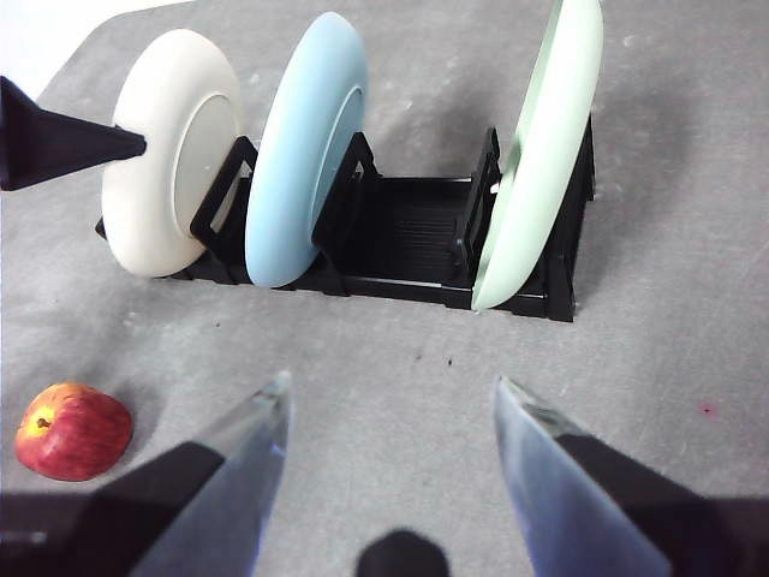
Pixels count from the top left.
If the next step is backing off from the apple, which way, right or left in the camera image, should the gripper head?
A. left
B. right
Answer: B
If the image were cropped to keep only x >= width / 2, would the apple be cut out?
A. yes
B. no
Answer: A
